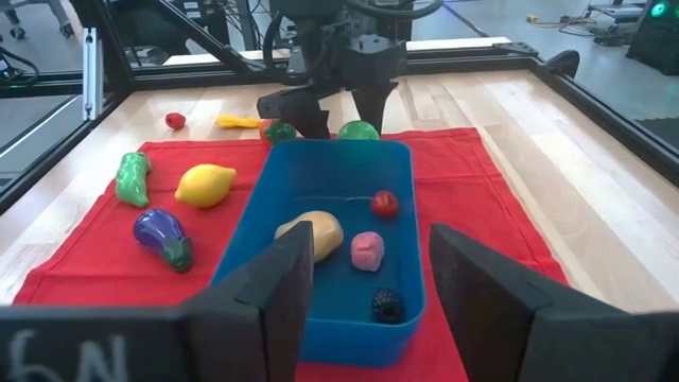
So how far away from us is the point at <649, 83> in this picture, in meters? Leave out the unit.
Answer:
2.434
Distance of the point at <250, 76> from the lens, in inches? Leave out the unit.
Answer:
23.6
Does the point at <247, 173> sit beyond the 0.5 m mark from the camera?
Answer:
no
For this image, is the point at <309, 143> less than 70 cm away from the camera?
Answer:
yes
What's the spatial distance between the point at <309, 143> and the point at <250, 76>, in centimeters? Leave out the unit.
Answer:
33.6
